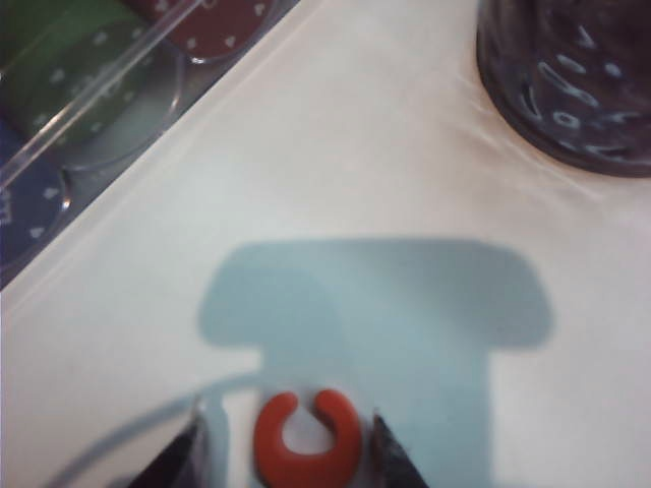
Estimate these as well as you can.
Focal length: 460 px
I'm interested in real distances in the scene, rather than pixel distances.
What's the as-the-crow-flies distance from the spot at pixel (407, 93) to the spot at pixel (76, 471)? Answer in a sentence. My estimate is 126 mm.
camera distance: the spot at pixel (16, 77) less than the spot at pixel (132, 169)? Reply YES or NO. YES
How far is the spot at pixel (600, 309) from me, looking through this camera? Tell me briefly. About 107 mm from the camera.
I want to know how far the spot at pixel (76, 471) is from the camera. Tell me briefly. About 111 mm.
